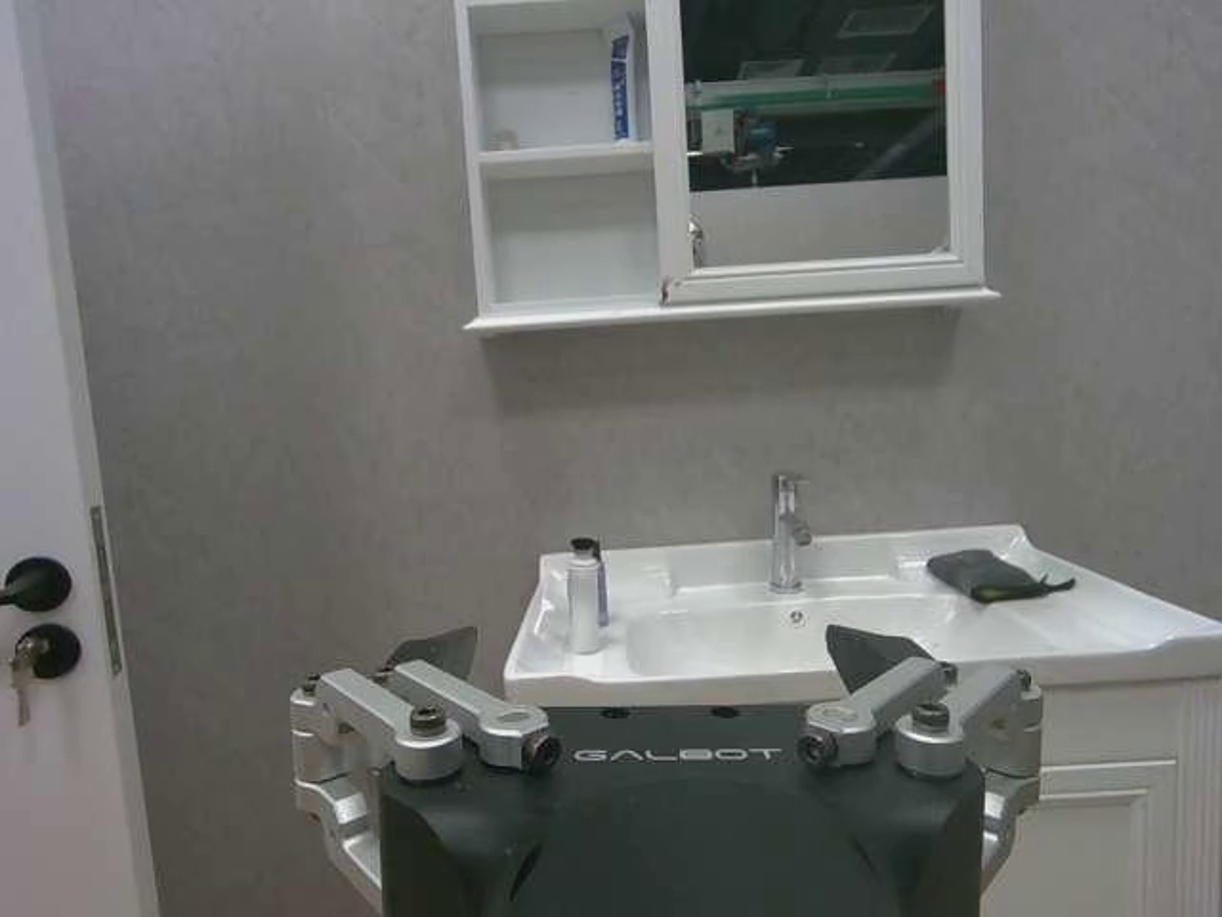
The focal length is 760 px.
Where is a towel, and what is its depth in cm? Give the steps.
Location: (984, 572)
Endpoints: (930, 558), (1040, 595)
Size in pixels = sqrt((1040 - 930)^2 + (595 - 558)^2) = 116 px
Physical size: about 16.2 cm
Distance from the camera = focal length * physical size / size in pixels = 760 * 16.2 / 116 = 106.1 cm
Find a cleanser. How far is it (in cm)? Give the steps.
Location: (583, 602)
Endpoints: (584, 539), (584, 654)
Size in pixels = 654 - 539 = 115 px
Physical size: about 14.7 cm
Distance from the camera = focal length * physical size / size in pixels = 760 * 14.7 / 115 = 97.1 cm
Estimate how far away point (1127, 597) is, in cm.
95.7
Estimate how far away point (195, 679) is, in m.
1.25
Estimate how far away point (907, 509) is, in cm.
122.4
